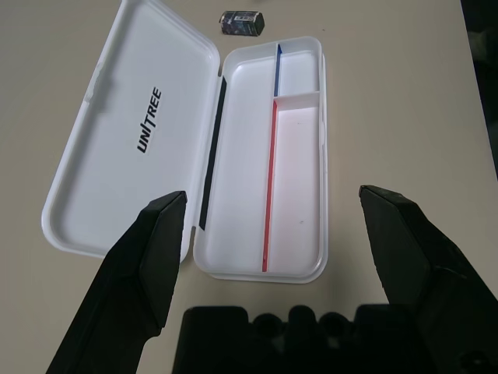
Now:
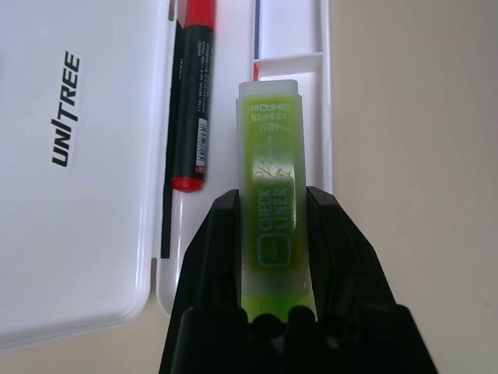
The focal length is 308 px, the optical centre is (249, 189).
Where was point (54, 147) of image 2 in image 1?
[140, 140]
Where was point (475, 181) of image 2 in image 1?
[435, 171]
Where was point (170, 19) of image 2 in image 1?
[219, 75]
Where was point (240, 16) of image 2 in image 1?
[264, 74]
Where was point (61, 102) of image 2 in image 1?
[147, 114]
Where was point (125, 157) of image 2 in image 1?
[181, 155]
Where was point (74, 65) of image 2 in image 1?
[157, 95]
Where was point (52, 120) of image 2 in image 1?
[141, 123]
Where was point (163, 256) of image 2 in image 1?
[200, 227]
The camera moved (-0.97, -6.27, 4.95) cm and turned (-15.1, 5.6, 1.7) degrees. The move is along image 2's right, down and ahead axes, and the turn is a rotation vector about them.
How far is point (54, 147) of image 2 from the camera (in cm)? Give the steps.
In image 1: (140, 140)
Lens distortion: small
Corrected for the turn = (140, 140) rotated by (15.1, -5.6, -1.7) degrees = (91, 51)
Disparity in y = 51 − 147 = -96 px
Pixels from centre = 51 − 189 = -138 px
Depth = (focal length × move down − pixels from centre × move ahead) ÷ disparity = (308 × (-6.27) − (-138) × 4.95) ÷ (-96) = (-1931.16 − (-683.1)) ÷ (-96) = -1248.06 ÷ (-96) = 13.0 cm
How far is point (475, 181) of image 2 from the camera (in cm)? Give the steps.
In image 1: (435, 171)
Lens distortion: small
Corrected for the turn = (435, 171) rotated by (15.1, -5.6, -1.7) degrees = (403, 84)
Disparity in y = 84 − 181 = -97 px
Pixels from centre = 84 − 189 = -105 px
Depth = (focal length × move down − pixels from centre × move ahead) ÷ disparity = (308 × (-6.27) − (-105) × 4.95) ÷ (-97) = (-1931.16 − (-519.75)) ÷ (-97) = -1411.41 ÷ (-97) = 14.6 cm
